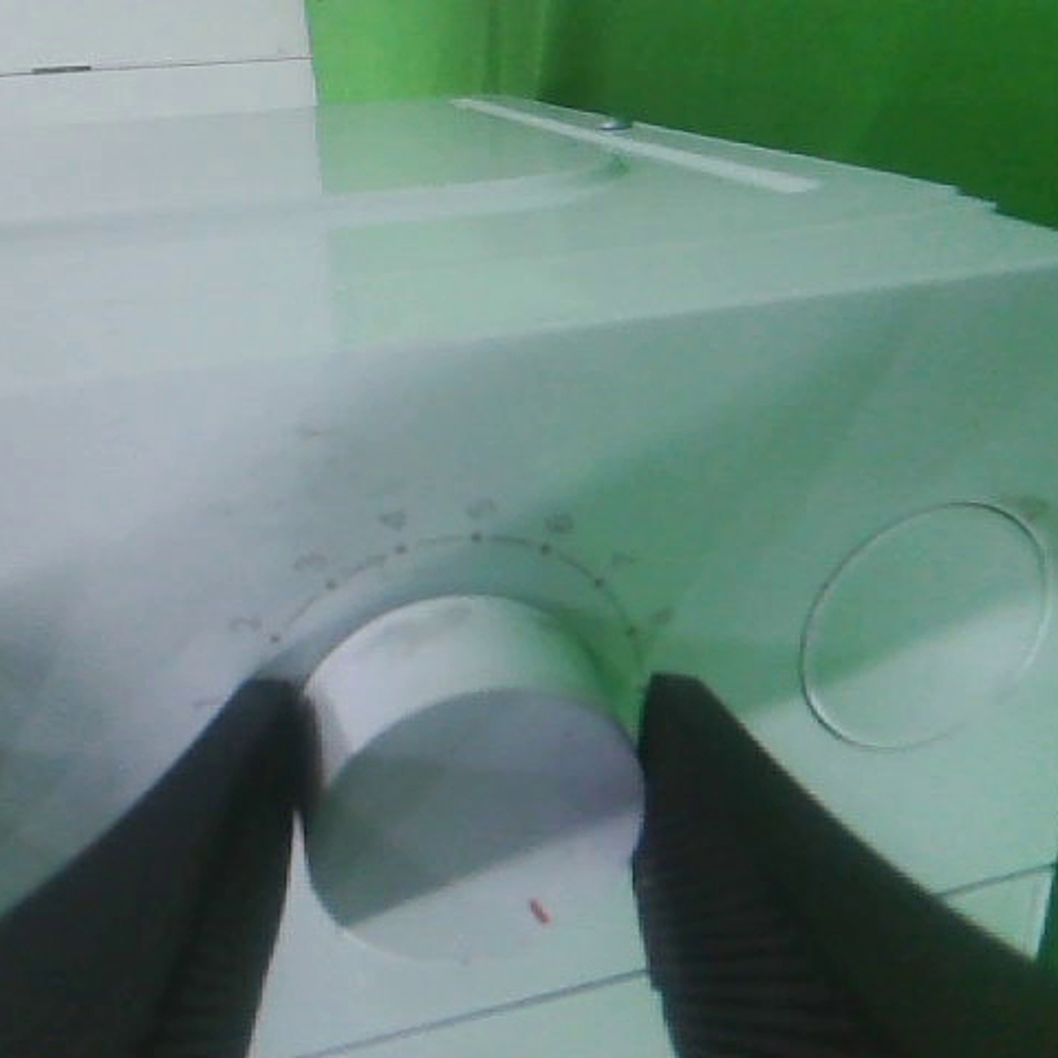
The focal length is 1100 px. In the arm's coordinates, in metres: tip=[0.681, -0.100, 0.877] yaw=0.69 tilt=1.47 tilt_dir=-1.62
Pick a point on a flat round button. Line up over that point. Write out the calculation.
Flat round button: at (929, 629)
Going straight down, the gripper lands at: (458, 775)
Gap right in the image ≈ -0.009 m (as if seen from straight overhead; perspective puts the point's pixel right of the landing spot)
Gap up in the image ≈ -0.004 m
Image right, in the arm's axes = (cos(yaw), sin(yaw)) = (cos(0.69), sin(0.69)) = (0.771, 0.637)
Image up, in the arm's axes = (-sin(yaw), cos(yaw)) = (-0.637, 0.771)
Move = gap right * image right + gap up * image up = -0.009 * (0.771, 0.637) + (-0.004) * (-0.637, 0.771) = (-0.004, -0.009) m
New position = tip + move = (0.681, -0.100) + (-0.004, -0.009) = (0.677, -0.109) m
Distance to move = sqrt((-0.004)^2 + (-0.009)^2) = 0.010 m
Lined up before the move (within 0.02 m)? 0.010 < 0.02, so yes
